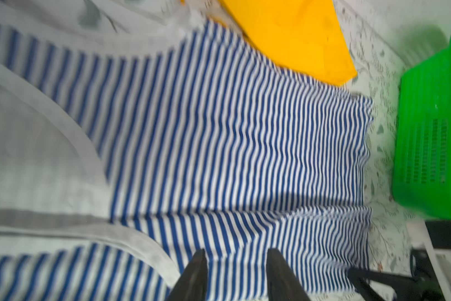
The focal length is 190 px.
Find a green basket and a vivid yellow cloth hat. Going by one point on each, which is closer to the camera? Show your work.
Green basket: at (445, 88), depth ~ 34.3 cm
Vivid yellow cloth hat: at (288, 22), depth ~ 25.3 cm
Comparison: 25.3 < 34.3
Answer: vivid yellow cloth hat
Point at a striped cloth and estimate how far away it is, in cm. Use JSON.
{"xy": [229, 143], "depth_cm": 21.9}
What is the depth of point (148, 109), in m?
0.18
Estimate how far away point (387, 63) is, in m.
0.42
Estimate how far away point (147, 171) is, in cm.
17.7
